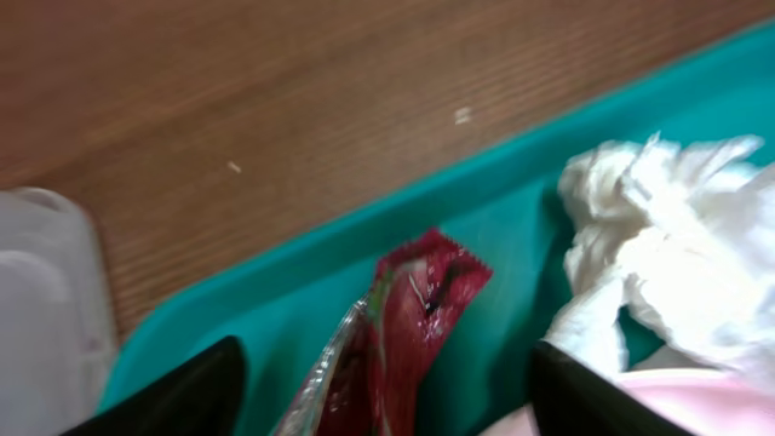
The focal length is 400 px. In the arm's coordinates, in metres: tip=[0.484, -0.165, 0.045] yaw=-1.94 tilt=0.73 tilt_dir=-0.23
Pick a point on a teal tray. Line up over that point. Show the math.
Teal tray: at (275, 302)
Going straight down, the gripper lands at: (401, 348)
Gap right in the image ≈ -0.048 m
Gap up in the image ≈ 0.017 m
Image right, in the arm's axes = (cos(yaw), sin(yaw)) = (cos(-1.94), sin(-1.94)) = (-0.361, -0.933)
Image up, in the arm's axes = (-sin(yaw), cos(yaw)) = (0.933, -0.361)
Move = gap right × image right + gap up × image up = -0.048 × (-0.361, -0.933) + 0.017 × (0.933, -0.361) = (0.033, 0.039) m
Target = tip + move = (0.484, -0.165) + (0.033, 0.039) = (0.517, -0.126) m
Length of the move = √(0.033² + 0.039²) = 0.051 m
Lined up before the move (within 0.02 m)? 0.051 ≥ 0.02, so no
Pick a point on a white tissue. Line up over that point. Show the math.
White tissue: at (671, 254)
Going straight down, the gripper lands at: (401, 348)
Gap right in the image ≈ 0.076 m
Gap up in the image ≈ 0.027 m
Image right, in the arm's axes = (cos(yaw), sin(yaw)) = (cos(-1.94), sin(-1.94)) = (-0.361, -0.933)
Image up, in the arm's axes = (-sin(yaw), cos(yaw)) = (0.933, -0.361)
Move = gap right × image right + gap up × image up = 0.076 × (-0.361, -0.933) + 0.027 × (0.933, -0.361) = (-0.002, -0.081) m
Target = tip + move = (0.484, -0.165) + (-0.002, -0.081) = (0.482, -0.246) m
Length of the move = √((-0.002)² + (-0.081)²) = 0.081 m
Lined up before the move (within 0.02 m)? 0.081 ≥ 0.02, so no
